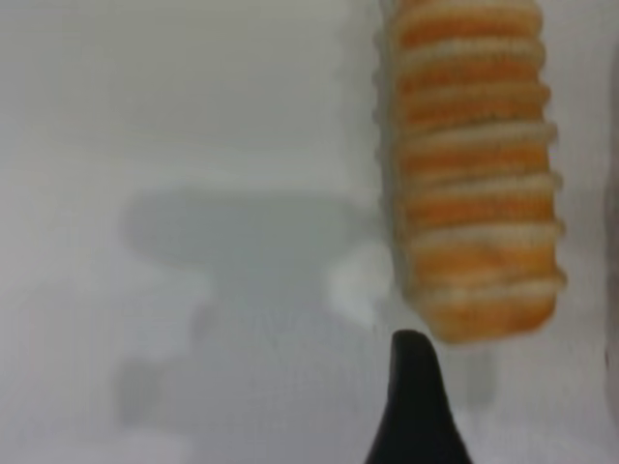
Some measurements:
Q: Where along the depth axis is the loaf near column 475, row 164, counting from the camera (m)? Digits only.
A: 0.22
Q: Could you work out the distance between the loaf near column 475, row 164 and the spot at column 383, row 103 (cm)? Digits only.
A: 6
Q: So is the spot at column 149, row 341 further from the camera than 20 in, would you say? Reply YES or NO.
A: NO.
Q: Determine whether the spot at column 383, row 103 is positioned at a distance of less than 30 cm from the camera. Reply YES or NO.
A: YES.
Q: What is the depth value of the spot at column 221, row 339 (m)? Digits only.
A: 0.24
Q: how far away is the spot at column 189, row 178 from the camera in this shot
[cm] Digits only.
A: 24
